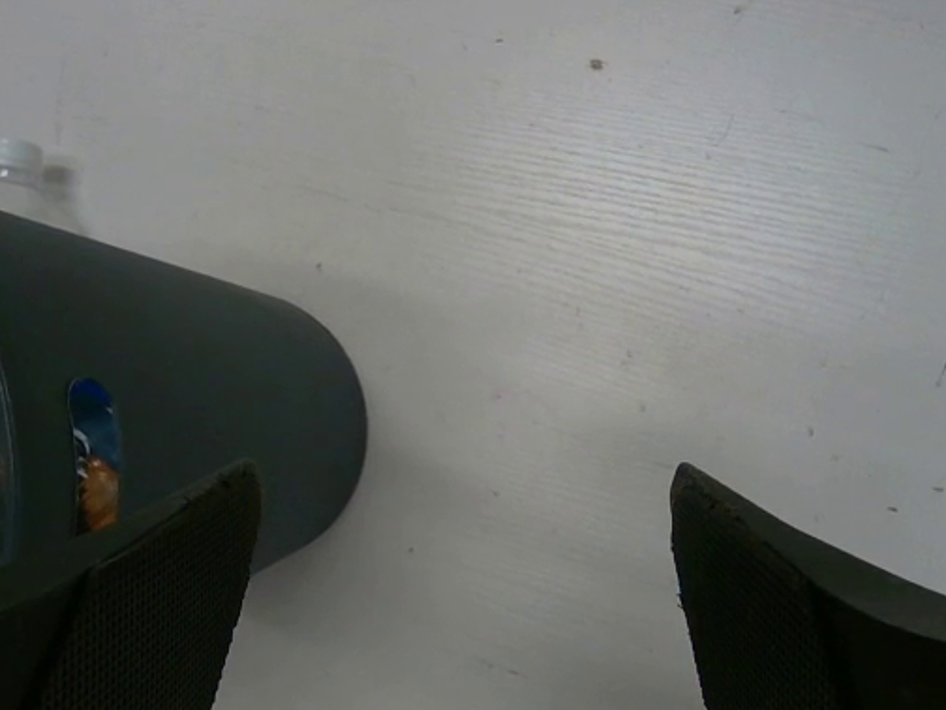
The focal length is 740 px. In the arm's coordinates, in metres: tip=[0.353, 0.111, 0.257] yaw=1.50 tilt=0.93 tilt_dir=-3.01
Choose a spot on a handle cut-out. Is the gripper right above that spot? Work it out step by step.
Handle cut-out: pixel (91, 453)
Spot straight below the gripper: (605, 438)
Offset right in the image ≈ -0.118 m
Offset up in the image ≈ 0.001 m
Image right, in the arm's axes = (cos(yaw), sin(yaw)) = (cos(1.50), sin(1.50)) = (0.071, 0.997)
Image up, in the arm's axes = (-sin(yaw), cos(yaw)) = (-0.997, 0.071)
Move = offset right · image right + offset up · image up = -0.118 · (0.071, 0.997) + 0.001 · (-0.997, 0.071) = (-0.009, -0.118) m
Goal = tip + move = (0.353, 0.111) + (-0.009, -0.118) = (0.344, -0.007) m
Distance to move = √((-0.009)² + (-0.118)²) = 0.118 m
Lined up (within 0.02 m)? 0.118 ≥ 0.02, so no
